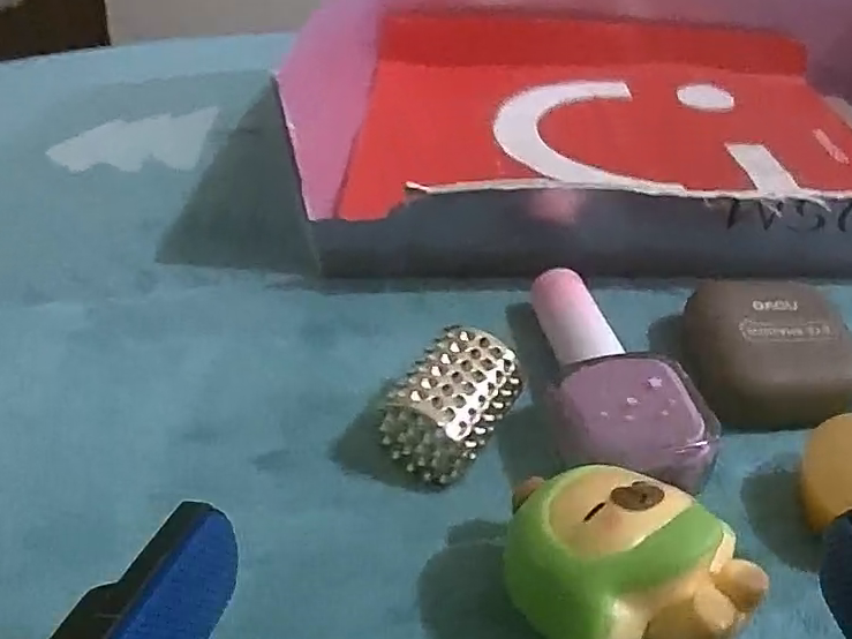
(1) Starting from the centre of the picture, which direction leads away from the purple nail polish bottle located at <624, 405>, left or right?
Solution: left
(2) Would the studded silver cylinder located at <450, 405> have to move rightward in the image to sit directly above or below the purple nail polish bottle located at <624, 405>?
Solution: yes
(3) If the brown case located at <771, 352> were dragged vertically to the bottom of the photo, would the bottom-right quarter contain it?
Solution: yes
